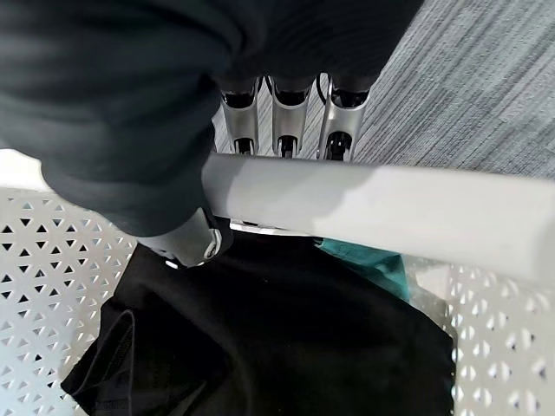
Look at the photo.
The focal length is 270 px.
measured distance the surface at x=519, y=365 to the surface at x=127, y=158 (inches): 7.0
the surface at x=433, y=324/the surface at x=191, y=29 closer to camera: surface at x=191, y=29
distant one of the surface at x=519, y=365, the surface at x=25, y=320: surface at x=25, y=320
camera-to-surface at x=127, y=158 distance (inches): 2.1
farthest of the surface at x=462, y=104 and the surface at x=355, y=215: surface at x=462, y=104
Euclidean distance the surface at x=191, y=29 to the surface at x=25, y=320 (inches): 11.0
